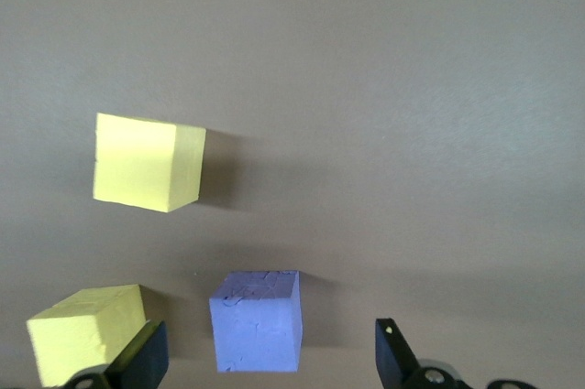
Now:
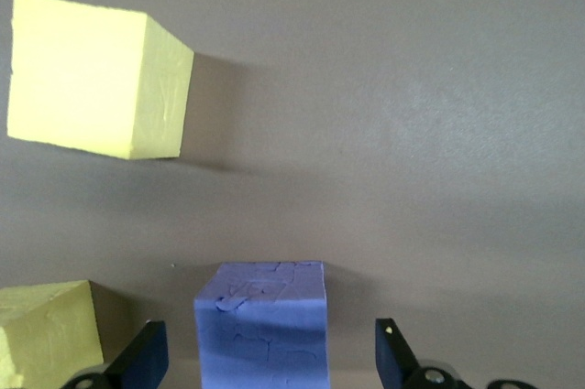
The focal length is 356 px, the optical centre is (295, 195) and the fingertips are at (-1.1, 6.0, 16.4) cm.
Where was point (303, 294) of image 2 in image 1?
[277, 294]
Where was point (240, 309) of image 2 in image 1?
[238, 304]
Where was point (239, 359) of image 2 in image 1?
[238, 336]
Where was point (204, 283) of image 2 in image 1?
[216, 286]
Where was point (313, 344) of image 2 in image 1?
[284, 327]
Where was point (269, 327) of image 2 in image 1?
[256, 315]
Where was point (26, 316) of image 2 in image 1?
[104, 308]
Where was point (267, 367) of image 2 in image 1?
[255, 341]
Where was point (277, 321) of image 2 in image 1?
[261, 312]
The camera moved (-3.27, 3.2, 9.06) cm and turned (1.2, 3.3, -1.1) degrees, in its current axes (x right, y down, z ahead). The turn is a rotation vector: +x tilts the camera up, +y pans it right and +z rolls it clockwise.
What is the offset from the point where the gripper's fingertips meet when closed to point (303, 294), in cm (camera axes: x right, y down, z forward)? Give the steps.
Same point in image 1: (277, 294)
Lens distortion: small
Without the rotation = (277, 294) rotated by (-1.2, -3.3, 1.1) degrees = (254, 302)
Parallax in x = 254 - 303 = -49 px
Pixels from centre = 254 - 295 = -41 px
Depth = (focal length * move right - pixels from centre * move ahead) / parallax = (356 * (-3.27) - (-41) * 9.06) / (-49) = (-1164.12 - (-371.46)) / (-49) = -792.66 / (-49) = 16.2 cm
Right of the camera = (x - centre x) * depth / focal length = (303 - 295) * 16.2 / 356 = 0.4 cm
Down from the camera = (y - centre y) * depth / focal length = (294 - 195) * 16.2 / 356 = 4.5 cm
From the fingertips = (right, down, depth) - fingertips = (0.4, 4.5, 16.2) - (-1.1, 6.0, 16.4) = (1.5, -1.5, -0.2) cm
Is that point where the fingertips would close? maybe
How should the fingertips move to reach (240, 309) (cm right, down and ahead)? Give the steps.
Same point in image 1: (238, 304)
Lens distortion: small
Without the rotation = (238, 304) rotated by (-1.2, -3.3, 1.1) degrees = (214, 312)
Parallax in x = 214 - 240 = -26 px
Pixels from centre = 214 - 295 = -81 px
Depth = (focal length * move right - pixels from centre * move ahead) / parallax = (356 * (-3.27) - (-81) * 9.06) / (-26) = (-1164.12 - (-733.86)) / (-26) = -430.26 / (-26) = 16.5 cm
Right of the camera = (x - centre x) * depth / focal length = (240 - 295) * 16.5 / 356 = -2.5 cm
Down from the camera = (y - centre y) * depth / focal length = (309 - 195) * 16.5 / 356 = 5.3 cm
From the fingertips = (right, down, depth) - fingertips = (-2.5, 5.3, 16.5) - (-1.1, 6.0, 16.4) = (-1.4, -0.7, 0.1) cm
Is that point where the fingertips would close? yes
